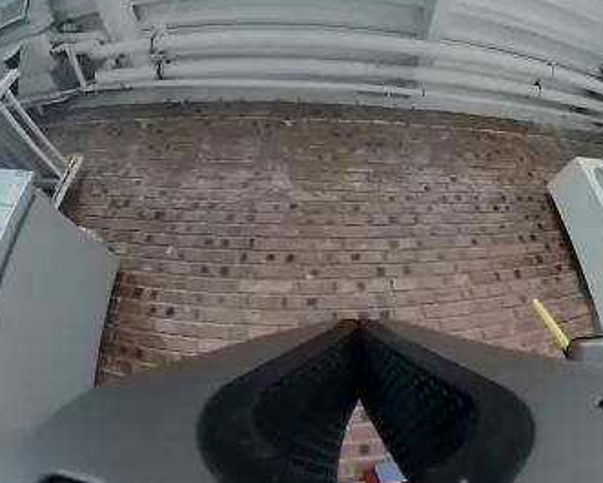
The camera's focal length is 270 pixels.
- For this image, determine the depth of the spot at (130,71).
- 1.36 m
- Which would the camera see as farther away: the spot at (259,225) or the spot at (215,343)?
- the spot at (259,225)
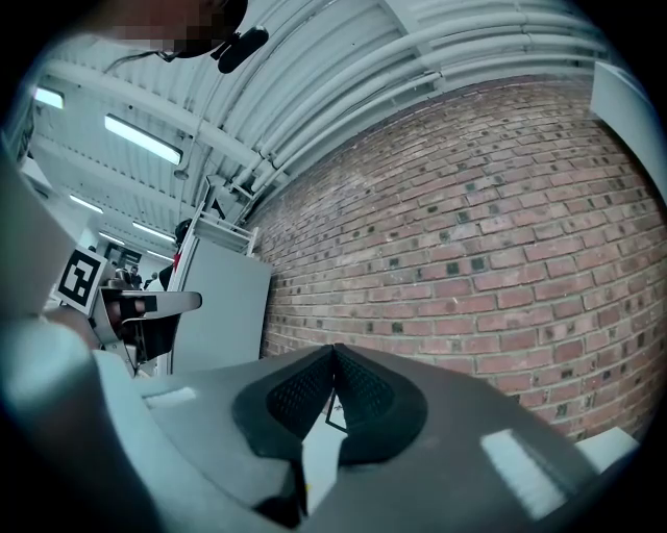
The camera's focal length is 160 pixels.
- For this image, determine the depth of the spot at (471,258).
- 0.40 m
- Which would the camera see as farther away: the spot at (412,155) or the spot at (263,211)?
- the spot at (263,211)
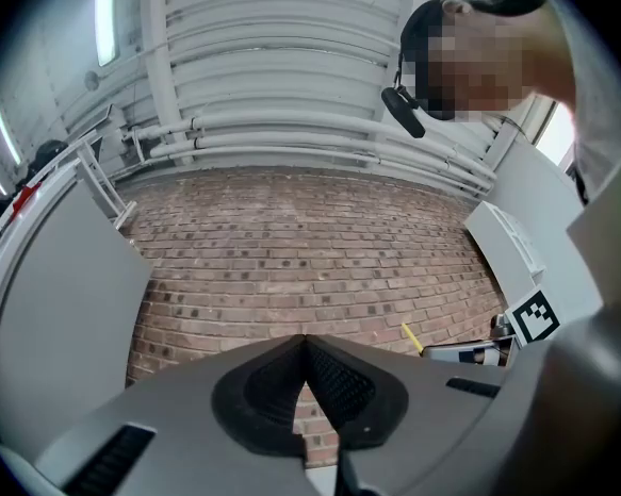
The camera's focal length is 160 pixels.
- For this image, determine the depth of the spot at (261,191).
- 1.07 m
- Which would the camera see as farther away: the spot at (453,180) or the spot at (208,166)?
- the spot at (453,180)
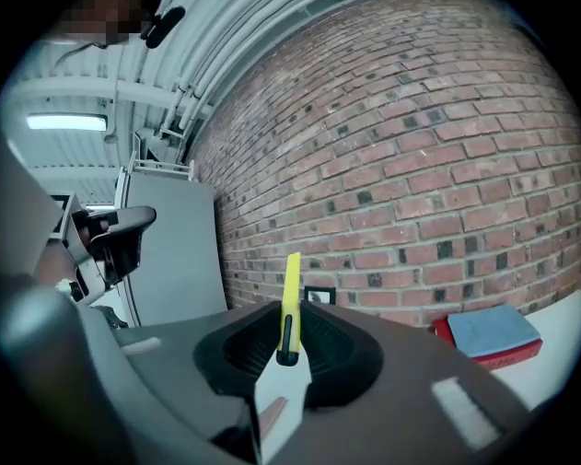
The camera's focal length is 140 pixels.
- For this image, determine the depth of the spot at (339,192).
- 0.40 m
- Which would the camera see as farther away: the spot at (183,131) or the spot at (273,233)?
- the spot at (183,131)
